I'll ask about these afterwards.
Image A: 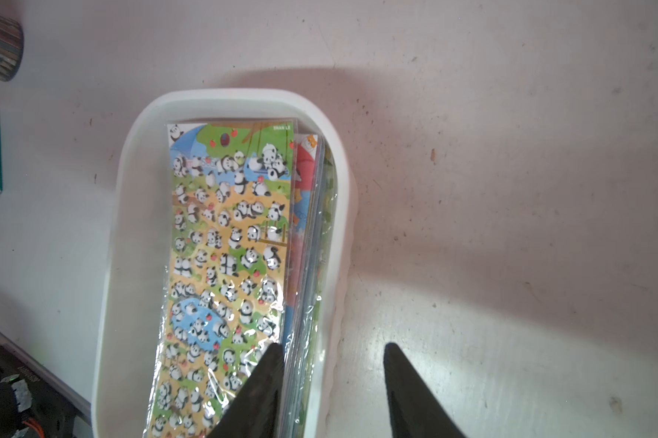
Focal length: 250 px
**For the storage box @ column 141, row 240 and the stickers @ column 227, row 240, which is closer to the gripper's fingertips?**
the stickers

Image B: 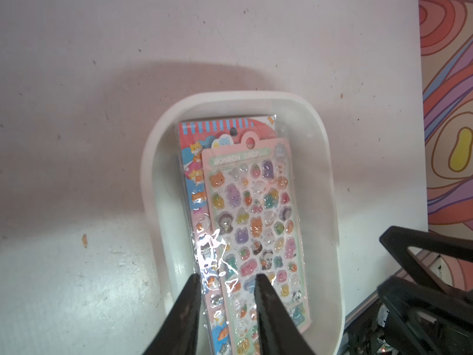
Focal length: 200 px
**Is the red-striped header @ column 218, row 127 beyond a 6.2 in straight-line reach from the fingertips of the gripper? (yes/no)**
no

